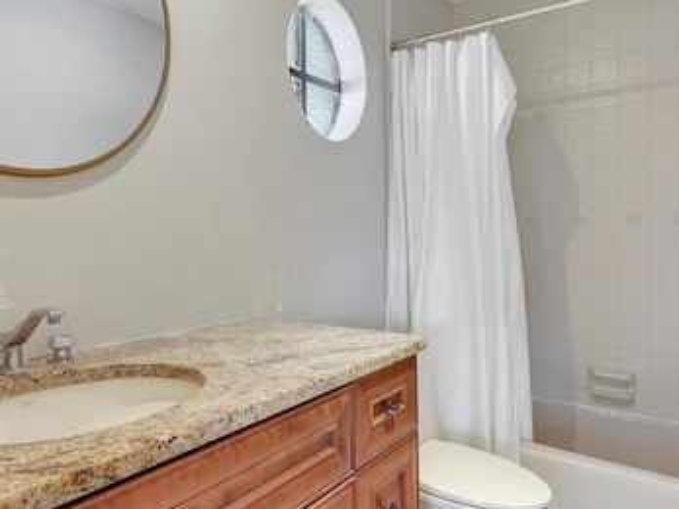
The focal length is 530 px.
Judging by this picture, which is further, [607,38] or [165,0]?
[607,38]

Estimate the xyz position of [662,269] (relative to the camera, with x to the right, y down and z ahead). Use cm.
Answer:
(147, 6, 264)

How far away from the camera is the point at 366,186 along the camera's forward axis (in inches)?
85.1

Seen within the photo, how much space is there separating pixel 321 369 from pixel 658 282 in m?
2.21

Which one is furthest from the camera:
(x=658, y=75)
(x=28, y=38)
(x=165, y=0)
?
(x=658, y=75)

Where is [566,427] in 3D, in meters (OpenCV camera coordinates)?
(1.09, 0.84, 2.78)

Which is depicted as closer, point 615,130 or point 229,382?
point 229,382

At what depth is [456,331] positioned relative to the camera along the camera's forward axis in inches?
83.6

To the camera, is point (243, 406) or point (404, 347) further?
point (404, 347)

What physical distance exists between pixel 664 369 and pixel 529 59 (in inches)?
64.8

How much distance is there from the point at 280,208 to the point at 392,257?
0.70 metres

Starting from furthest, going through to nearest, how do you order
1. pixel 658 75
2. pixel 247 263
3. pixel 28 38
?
pixel 658 75 → pixel 247 263 → pixel 28 38

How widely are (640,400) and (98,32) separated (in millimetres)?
2769

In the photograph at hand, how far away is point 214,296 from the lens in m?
1.48

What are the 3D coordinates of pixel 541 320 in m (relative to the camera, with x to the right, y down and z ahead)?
(1.03, 0.33, 2.92)

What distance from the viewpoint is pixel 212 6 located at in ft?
4.75

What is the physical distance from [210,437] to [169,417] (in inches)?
2.5

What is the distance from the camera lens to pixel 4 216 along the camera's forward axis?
100 centimetres

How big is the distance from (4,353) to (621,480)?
2008mm

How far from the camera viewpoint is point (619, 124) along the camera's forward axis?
269 cm

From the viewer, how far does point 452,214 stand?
2112 millimetres

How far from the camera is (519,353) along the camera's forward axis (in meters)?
2.17

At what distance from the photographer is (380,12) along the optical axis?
7.40 ft
